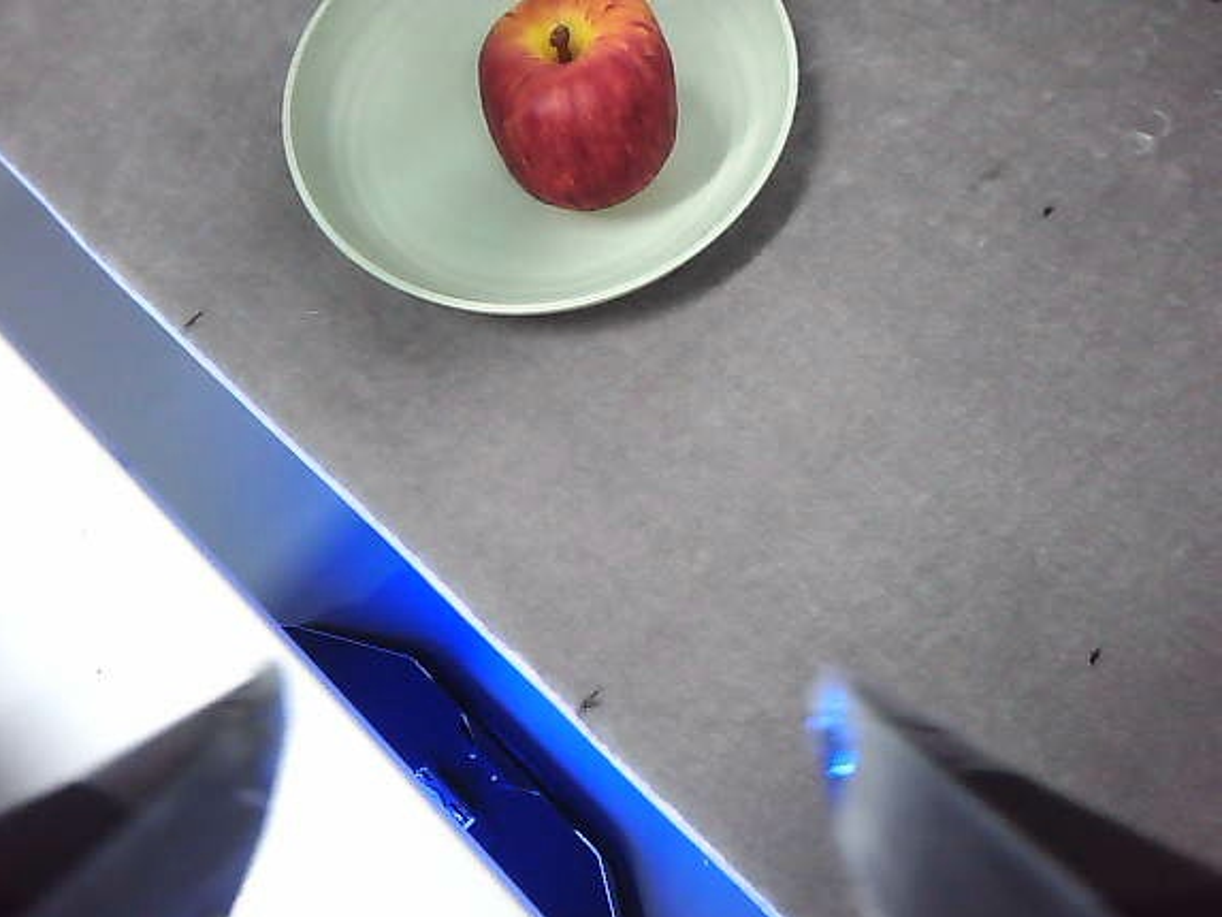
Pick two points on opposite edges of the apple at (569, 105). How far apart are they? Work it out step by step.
Real size: about 6.8 cm
Opposite edges: (483, 105), (677, 105)
Apparent size = 677 - 483 = 194 px
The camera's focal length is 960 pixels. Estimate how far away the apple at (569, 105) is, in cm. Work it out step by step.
Depth = focal length * real size / apparent size = 960 * 6.8 / 194 = 33.6 cm
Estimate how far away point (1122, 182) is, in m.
0.357
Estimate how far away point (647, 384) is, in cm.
35.6
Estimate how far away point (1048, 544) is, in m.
0.322
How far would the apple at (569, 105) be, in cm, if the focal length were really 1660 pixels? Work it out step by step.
Depth = focal length * real size / apparent size = 1660 * 6.8 / 194 = 58.2 cm
